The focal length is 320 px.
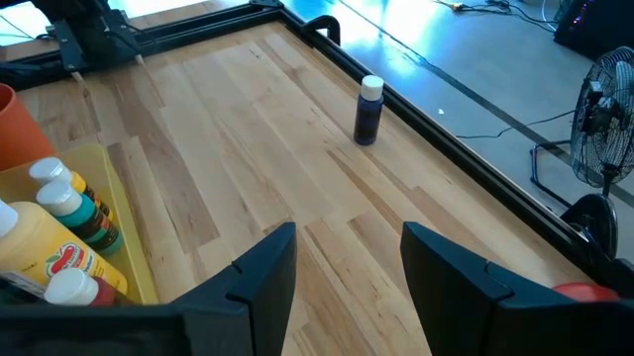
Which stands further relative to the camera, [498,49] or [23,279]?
[498,49]

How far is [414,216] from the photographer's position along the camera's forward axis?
15.53 inches

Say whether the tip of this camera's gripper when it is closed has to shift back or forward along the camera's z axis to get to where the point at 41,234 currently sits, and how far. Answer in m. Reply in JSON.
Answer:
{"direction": "forward", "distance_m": 0.118}

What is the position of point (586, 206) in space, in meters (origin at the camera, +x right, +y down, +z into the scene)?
(0.310, 0.034, 0.373)

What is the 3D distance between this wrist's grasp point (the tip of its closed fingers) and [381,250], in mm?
269

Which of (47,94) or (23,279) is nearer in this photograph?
(23,279)

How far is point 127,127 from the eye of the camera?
0.491 m

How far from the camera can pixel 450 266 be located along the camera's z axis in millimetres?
72

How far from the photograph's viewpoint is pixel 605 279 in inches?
12.71

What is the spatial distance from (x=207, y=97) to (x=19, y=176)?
273mm

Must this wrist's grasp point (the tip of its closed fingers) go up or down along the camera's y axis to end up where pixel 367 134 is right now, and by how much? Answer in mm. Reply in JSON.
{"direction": "up", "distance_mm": 79}

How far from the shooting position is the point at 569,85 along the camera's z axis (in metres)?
2.030

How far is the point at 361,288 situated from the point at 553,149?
1.781 metres

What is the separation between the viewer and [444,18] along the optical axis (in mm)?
2616

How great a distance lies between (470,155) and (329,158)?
195 mm

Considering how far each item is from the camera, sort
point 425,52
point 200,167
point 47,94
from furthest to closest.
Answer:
point 425,52, point 47,94, point 200,167

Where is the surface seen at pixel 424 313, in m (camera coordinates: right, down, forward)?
(0.027, 0.037, 0.086)

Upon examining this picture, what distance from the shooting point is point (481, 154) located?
1.637 m

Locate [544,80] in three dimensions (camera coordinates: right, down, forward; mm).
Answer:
(1438, -635, 2068)

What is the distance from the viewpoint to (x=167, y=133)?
0.483 m

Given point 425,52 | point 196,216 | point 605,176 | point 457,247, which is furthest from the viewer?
point 425,52

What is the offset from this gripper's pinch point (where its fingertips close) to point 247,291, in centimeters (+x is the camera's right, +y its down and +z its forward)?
(-2.5, 0.3, -4.9)

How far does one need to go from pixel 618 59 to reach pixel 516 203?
129.0 centimetres

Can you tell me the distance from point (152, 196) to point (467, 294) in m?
0.424

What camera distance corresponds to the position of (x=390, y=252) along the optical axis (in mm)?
363

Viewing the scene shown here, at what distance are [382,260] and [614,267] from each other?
22.6 centimetres

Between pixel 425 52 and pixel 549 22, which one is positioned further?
pixel 549 22
